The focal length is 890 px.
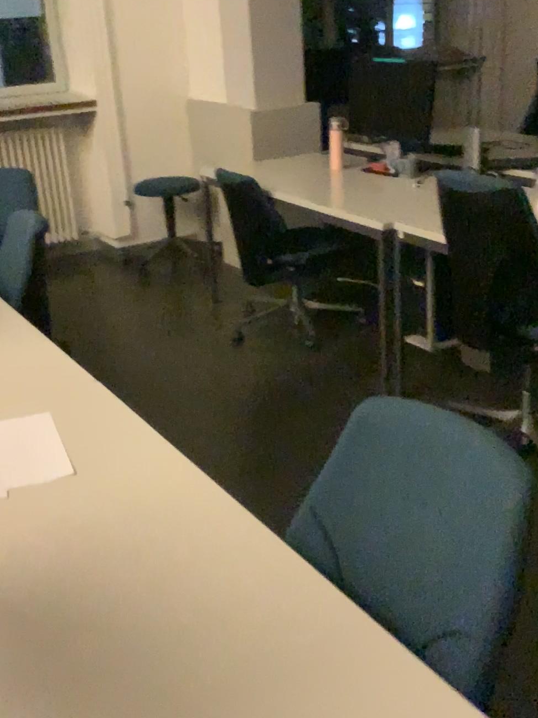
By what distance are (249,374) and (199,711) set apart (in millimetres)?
2798

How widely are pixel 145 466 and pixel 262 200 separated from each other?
2.74m

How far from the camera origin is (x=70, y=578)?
1.32 meters

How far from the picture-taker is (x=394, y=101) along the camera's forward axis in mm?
4110

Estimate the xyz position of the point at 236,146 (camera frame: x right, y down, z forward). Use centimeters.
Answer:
(-18, -118, 490)

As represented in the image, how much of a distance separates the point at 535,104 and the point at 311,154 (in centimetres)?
124

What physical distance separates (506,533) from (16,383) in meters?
1.26

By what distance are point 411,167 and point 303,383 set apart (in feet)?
4.35

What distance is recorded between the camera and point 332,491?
1388mm

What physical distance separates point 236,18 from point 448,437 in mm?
4082

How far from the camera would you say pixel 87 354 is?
13.4 ft

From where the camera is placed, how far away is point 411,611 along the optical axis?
123cm

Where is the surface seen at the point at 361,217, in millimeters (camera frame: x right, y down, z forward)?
(355, -545, 3389)

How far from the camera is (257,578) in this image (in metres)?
1.30

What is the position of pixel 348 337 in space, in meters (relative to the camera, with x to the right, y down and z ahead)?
(0.38, -0.10, 4.22)

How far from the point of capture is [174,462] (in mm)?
1621

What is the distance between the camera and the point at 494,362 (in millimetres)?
2964

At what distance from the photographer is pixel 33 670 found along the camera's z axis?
3.74ft
